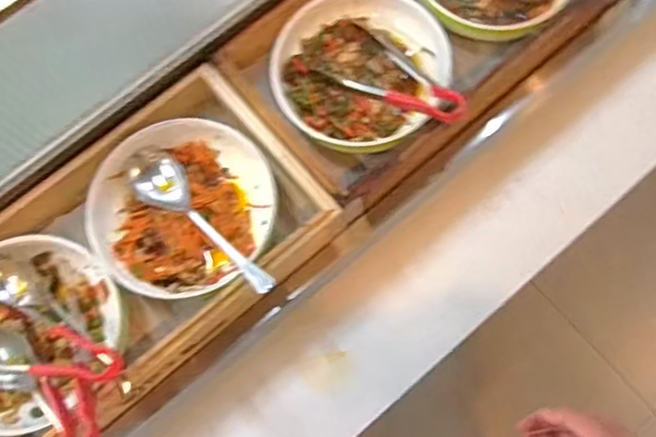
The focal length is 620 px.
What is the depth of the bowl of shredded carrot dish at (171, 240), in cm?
84.5
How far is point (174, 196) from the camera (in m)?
0.787
